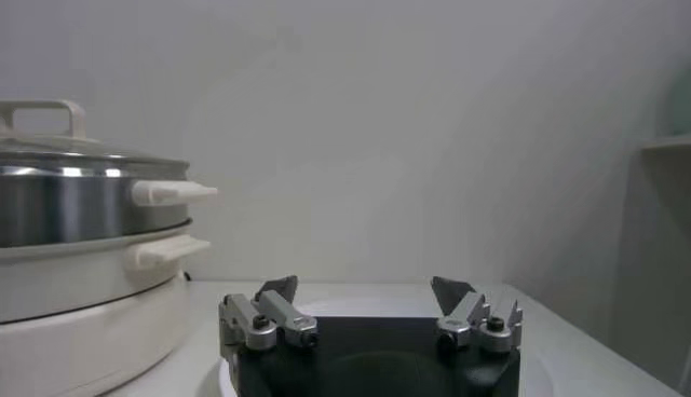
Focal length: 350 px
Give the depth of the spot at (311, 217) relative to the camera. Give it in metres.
Around 0.703 metres.
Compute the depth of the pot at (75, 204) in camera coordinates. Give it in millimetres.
Around 292 millimetres.
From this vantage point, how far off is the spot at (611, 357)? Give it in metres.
Around 0.437 metres.
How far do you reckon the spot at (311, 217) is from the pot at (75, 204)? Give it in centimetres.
Around 43.9 centimetres.
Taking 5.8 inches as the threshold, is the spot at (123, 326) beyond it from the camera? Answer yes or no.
Yes.
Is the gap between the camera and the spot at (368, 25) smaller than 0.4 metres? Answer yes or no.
No.
